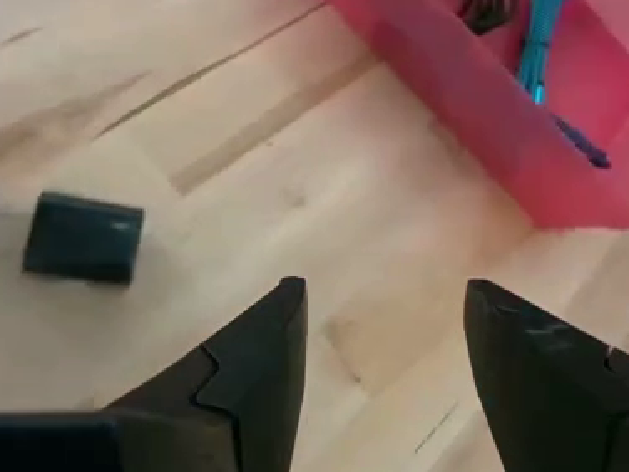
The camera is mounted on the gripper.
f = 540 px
Input: Robot self-check: advance 30 cm in gripper direction; still short of the pink bin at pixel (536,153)? Format: JSON
Output: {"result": false}
Input: How far forward, along the gripper's axis, is the small black block from the tips of the jaws? In centimetres, please. Format: JSON
Output: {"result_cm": 9.1}
Input: In which direction and by how much should the end effector translate sideways to align with the small black block? In centimetres, please. Format: JSON Count left as positive.
Output: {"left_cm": 10.6}
Input: Which direction and how far sideways to align the fingertips with the pink bin? In centimetres, please. Format: JSON Positive means left.
Output: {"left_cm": -9.1}
